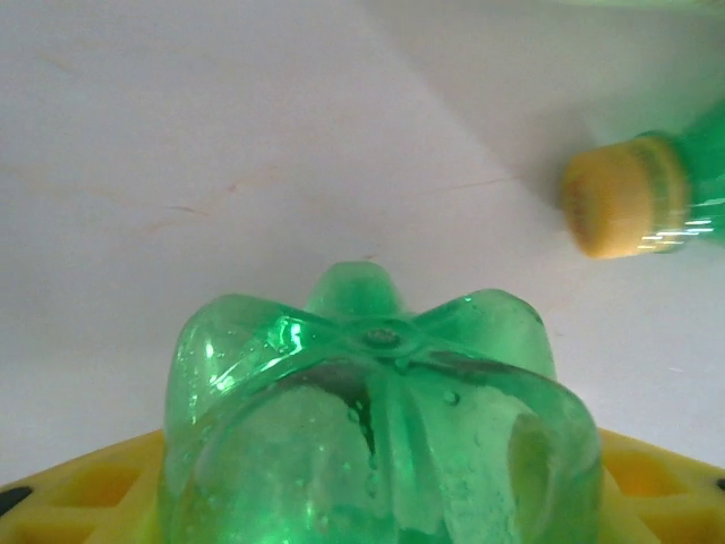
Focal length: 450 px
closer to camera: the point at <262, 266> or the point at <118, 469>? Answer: the point at <118, 469>
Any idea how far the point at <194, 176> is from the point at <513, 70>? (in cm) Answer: 9.5 cm
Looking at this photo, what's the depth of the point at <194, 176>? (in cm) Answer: 12.1 cm
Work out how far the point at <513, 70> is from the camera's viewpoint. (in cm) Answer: 12.7 cm
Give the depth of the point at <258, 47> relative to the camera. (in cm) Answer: 11.8 cm
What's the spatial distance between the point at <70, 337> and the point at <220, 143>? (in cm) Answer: 6.9 cm
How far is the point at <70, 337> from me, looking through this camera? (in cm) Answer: 12.4 cm
